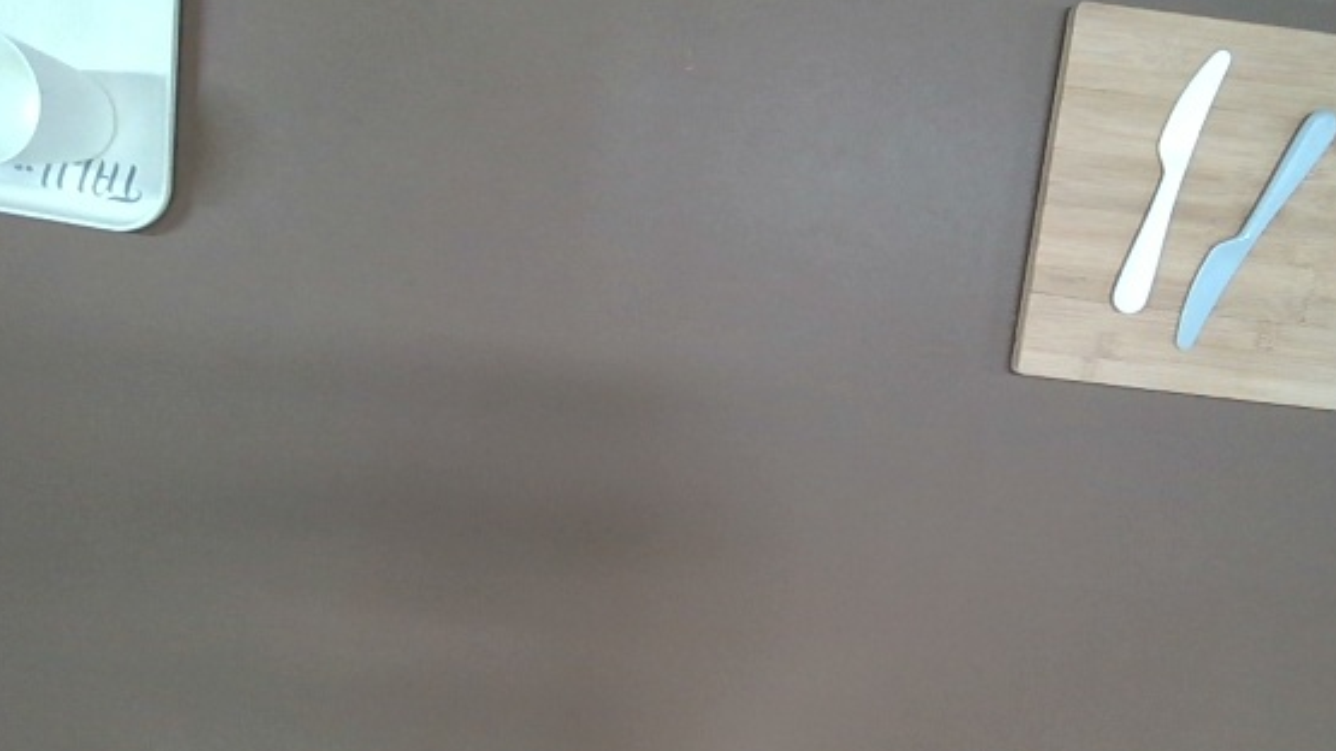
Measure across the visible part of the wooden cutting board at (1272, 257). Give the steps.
True size ≈ 24.1 cm
Edge pixels: (1254, 399), (1302, 31)
Apparent size = √((1302 - 1254)² + (399 - 31)²) = 371 px
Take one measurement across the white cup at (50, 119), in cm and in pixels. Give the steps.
True size ≈ 6.2 cm
Edge pixels: (50, 56), (50, 162)
Apparent size = 162 - 56 = 106 px
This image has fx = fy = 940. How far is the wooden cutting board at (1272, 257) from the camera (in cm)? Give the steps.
Depth = focal length × true size / apparent size = 940 × 24.1 / 371 = 61.1 cm
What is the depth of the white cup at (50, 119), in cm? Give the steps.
Depth = focal length × true size / apparent size = 940 × 6.2 / 106 = 55.0 cm
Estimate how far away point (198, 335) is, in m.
0.62
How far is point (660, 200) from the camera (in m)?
0.61
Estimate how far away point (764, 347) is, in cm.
63.7
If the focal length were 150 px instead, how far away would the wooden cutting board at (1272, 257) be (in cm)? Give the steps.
Depth = focal length × true size / apparent size = 150 × 24.1 / 371 = 9.7 cm
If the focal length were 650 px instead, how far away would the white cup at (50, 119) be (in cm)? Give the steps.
Depth = focal length × true size / apparent size = 650 × 6.2 / 106 = 38.0 cm
